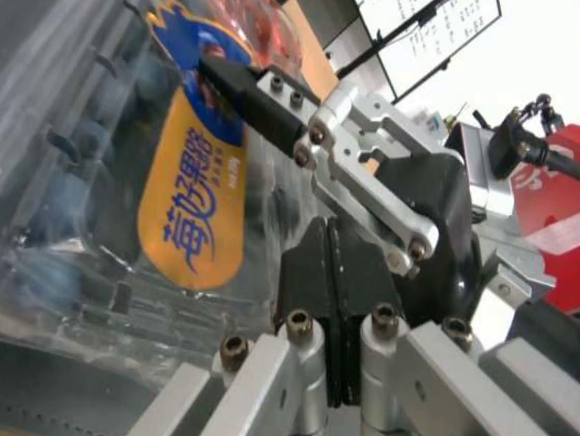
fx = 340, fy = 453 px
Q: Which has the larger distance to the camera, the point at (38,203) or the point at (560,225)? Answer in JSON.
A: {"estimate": "point at (560,225)"}
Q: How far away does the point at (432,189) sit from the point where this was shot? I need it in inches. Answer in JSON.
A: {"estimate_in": 4.7}
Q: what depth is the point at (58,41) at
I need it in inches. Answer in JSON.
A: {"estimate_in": 5.4}
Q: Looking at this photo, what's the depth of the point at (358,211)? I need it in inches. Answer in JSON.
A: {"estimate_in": 5.1}
